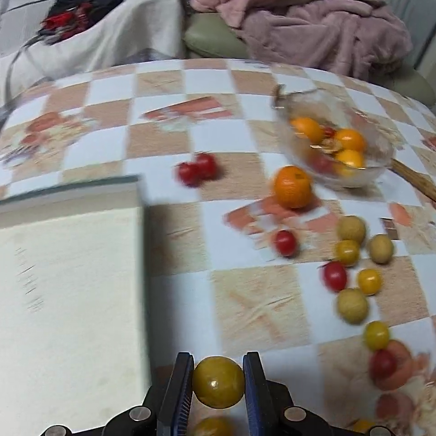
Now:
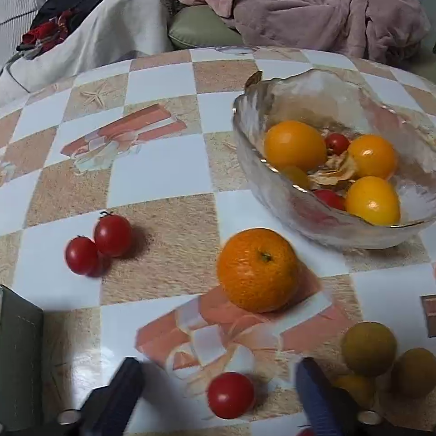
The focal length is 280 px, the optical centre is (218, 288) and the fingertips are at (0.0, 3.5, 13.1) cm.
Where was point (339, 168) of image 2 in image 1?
[331, 145]
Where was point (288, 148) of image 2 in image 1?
[303, 131]
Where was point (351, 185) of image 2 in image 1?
[338, 153]
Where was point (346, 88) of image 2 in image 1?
[334, 100]
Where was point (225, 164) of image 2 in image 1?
[263, 139]
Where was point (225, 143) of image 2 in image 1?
[259, 127]
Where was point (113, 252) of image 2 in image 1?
[208, 173]
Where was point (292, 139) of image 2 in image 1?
[305, 127]
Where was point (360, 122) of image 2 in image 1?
[342, 122]
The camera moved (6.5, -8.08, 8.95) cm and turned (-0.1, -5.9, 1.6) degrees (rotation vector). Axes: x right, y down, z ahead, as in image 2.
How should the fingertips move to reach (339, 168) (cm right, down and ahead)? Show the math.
In image 1: (331, 145)
Lens distortion: too large to triangulate
Depth by eye ≈ 13.8 cm
Right of the camera ≈ 6.9 cm
Down from the camera ≈ -6.9 cm
Offset = (right, down, depth) − fingertips = (6.9, -6.9, 13.8) − (0.0, 3.5, 13.1) = (6.9, -10.4, 0.7) cm
Is that point where the fingertips would close? no
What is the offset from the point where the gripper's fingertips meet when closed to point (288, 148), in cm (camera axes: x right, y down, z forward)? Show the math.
In image 1: (303, 131)
Lens distortion: too large to triangulate
Depth by eye ≈ 13.7 cm
Right of the camera ≈ 3.8 cm
Down from the camera ≈ -7.7 cm
Offset = (right, down, depth) − fingertips = (3.8, -7.7, 13.7) − (0.0, 3.5, 13.1) = (3.8, -11.2, 0.6) cm
Is that point where the fingertips would close? no
